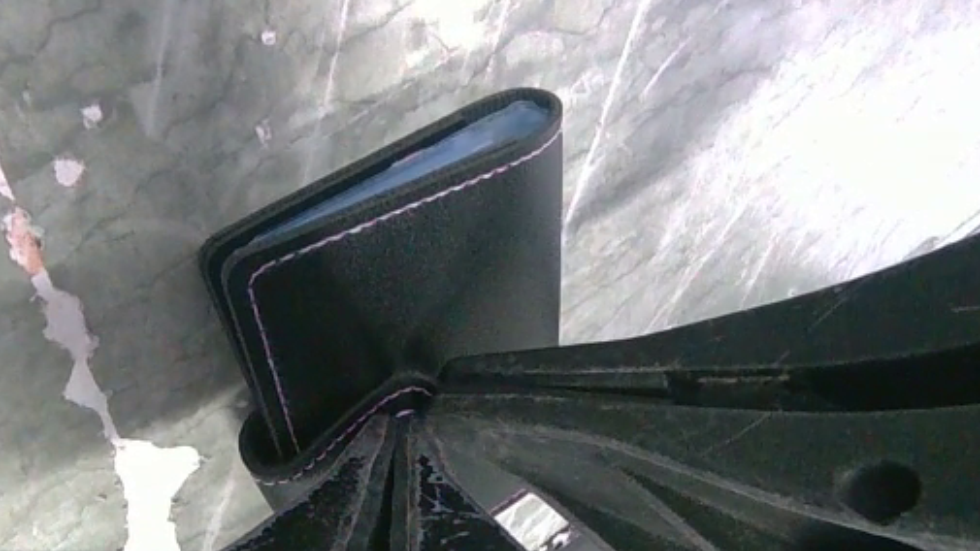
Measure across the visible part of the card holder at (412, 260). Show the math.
Actual span ≈ 4.3 cm
Opposite edges: (353, 163), (442, 363)
Span in pixels = √((442 − 353)² + (363 − 163)²) = 219 px
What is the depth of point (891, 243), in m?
0.37
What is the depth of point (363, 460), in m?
0.12
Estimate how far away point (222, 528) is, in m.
0.17
